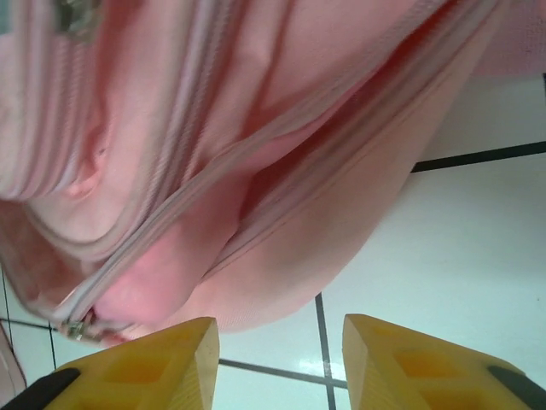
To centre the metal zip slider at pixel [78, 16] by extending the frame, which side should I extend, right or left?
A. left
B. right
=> A
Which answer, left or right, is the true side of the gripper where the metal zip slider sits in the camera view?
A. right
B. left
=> B
